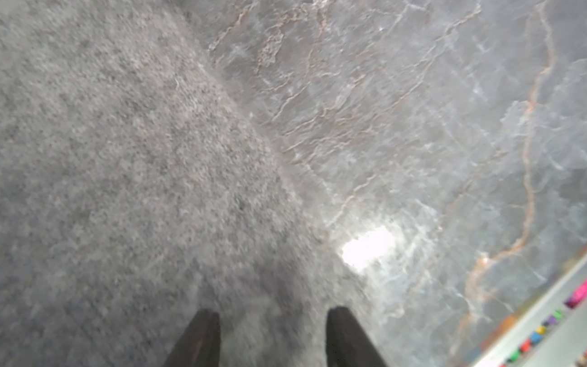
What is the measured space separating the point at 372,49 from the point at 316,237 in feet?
0.340

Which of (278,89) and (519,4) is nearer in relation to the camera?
(278,89)

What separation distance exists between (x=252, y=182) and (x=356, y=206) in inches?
2.22

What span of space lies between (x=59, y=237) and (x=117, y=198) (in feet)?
0.087

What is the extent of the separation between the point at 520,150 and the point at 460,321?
10.3 centimetres

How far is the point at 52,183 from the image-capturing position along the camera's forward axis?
12.1 cm

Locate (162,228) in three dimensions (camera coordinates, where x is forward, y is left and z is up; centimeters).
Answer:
(13.3, 5.9, -1.8)

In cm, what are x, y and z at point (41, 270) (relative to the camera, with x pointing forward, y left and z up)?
(12.0, 10.4, -3.3)

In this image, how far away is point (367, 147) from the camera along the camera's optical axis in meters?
0.169

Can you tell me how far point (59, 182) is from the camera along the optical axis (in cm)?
12.2

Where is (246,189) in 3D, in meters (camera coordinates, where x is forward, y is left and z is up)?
(0.147, 0.023, -0.002)

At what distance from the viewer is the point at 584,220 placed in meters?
0.212

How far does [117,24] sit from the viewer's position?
129 mm

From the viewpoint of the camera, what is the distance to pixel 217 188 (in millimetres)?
142

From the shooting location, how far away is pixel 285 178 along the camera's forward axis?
154 mm

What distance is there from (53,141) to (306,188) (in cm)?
11.7

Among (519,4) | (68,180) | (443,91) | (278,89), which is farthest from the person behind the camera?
(519,4)

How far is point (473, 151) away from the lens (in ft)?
0.624

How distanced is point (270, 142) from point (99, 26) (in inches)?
3.74

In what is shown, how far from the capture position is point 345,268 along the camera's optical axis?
0.535 ft

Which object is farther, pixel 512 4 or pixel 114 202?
pixel 512 4

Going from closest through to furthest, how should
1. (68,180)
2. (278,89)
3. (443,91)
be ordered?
(68,180) → (278,89) → (443,91)

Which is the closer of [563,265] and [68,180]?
[68,180]
